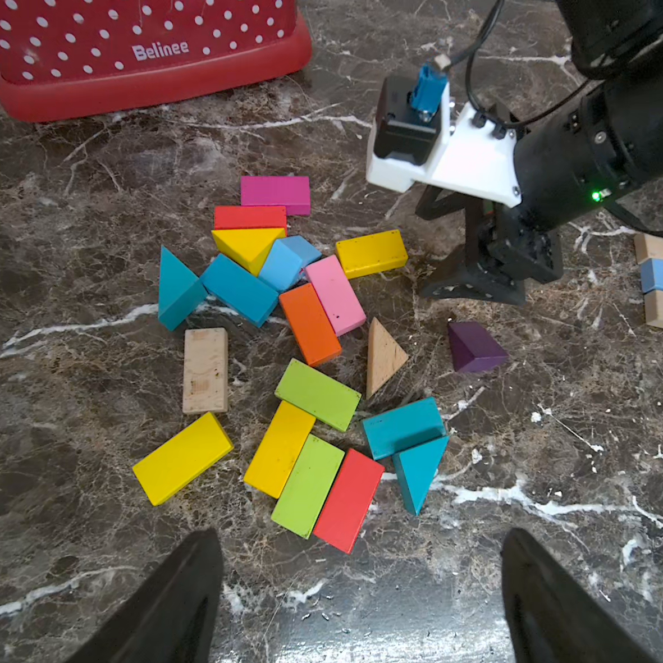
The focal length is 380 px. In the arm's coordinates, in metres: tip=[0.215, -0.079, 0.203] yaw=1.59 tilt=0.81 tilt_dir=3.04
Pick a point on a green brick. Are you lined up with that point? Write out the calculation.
Green brick: at (306, 487)
Going straight down, the gripper lands at: (325, 503)
Error right in the picture ≈ -0.014 m
Error up in the picture ≈ 0.010 m
Picture right, in the arm's axes = (cos(yaw), sin(yaw)) = (cos(1.59), sin(1.59)) = (-0.019, 1.000)
Picture up, in the arm's axes = (-sin(yaw), cos(yaw)) = (-1.000, -0.019)
Move = error right × picture right + error up × picture up = -0.014 × (-0.019, 1.000) + 0.010 × (-1.000, -0.019) = (-0.010, -0.014) m
Goal = tip + move = (0.215, -0.079) + (-0.010, -0.014) = (0.205, -0.093) m
Distance to move = √((-0.010)² + (-0.014)²) = 0.017 m
Lined up (within 0.02 m)? 0.017 < 0.02, so yes
